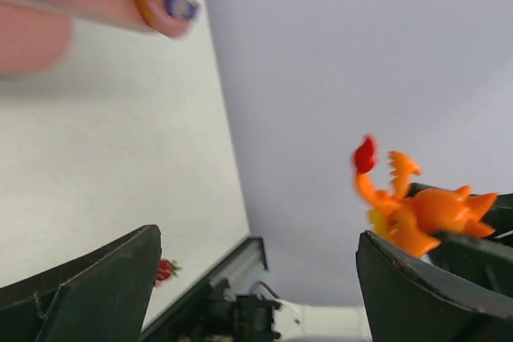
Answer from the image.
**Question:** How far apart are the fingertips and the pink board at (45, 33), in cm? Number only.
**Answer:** 37.9

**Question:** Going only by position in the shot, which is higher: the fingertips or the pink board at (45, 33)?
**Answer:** the pink board at (45, 33)

